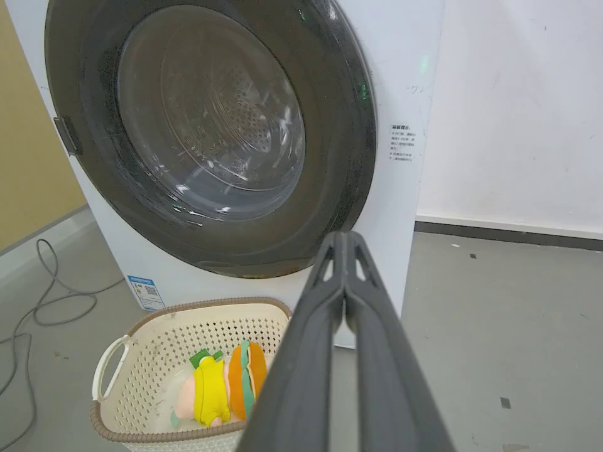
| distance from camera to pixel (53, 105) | 20.4 inches |
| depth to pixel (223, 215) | 21.6 inches |
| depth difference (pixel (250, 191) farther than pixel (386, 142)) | 6.1 inches |
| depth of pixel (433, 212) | 37.4 inches |
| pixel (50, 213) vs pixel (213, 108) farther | pixel (50, 213) |
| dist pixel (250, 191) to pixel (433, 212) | 25.8 inches |
